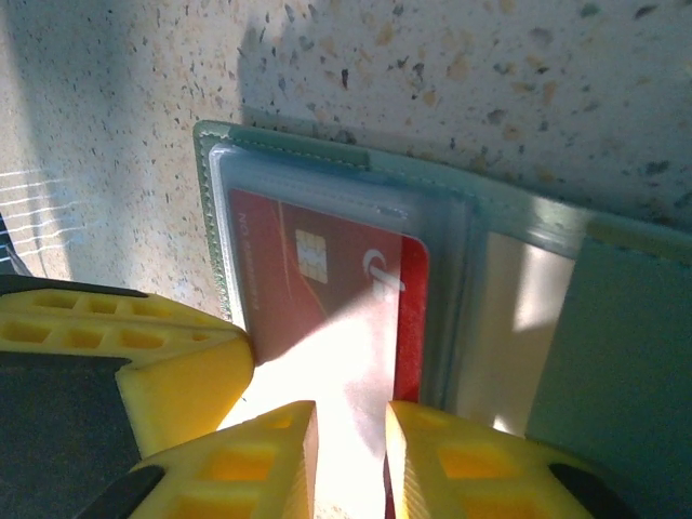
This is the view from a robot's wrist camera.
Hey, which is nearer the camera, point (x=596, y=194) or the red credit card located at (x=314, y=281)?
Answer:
Point (x=596, y=194), I think.
